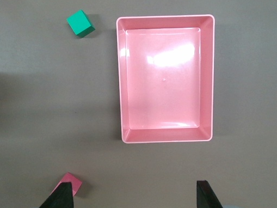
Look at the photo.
**From the camera, how far is the pink tray at 166,139? In m, please. Tell me briefly.**
Maybe 0.579 m.

**i need the depth for the point at 195,199
In m, please. Tell me briefly.**
The depth is 0.686 m.

**Could you estimate how far the point at 58,57 is from the camera? In m, please. Tell me briefly.**
Approximately 0.636 m.

